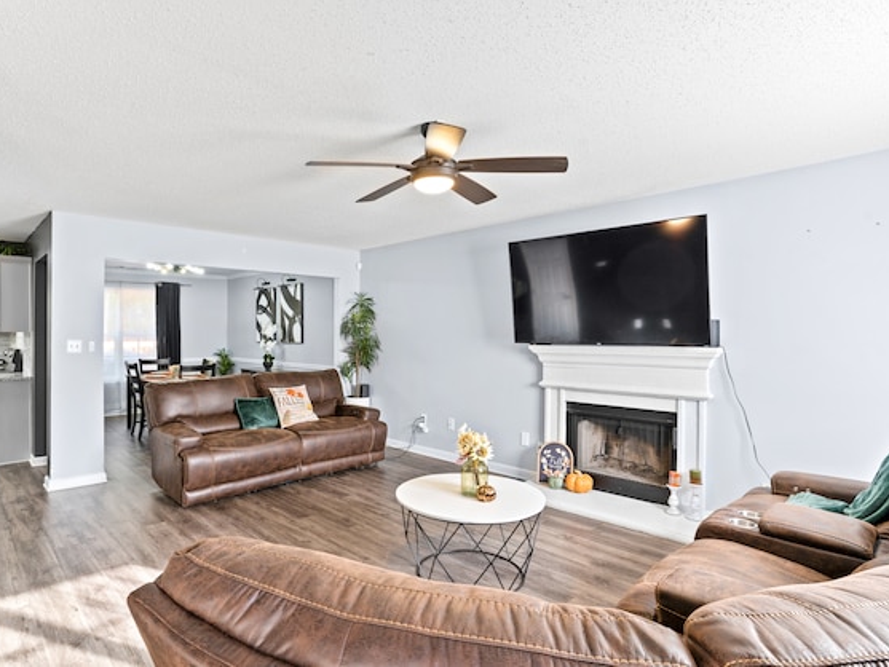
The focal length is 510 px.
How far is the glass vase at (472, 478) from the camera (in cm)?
287.3
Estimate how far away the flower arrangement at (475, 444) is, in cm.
287.9
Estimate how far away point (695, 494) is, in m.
3.668
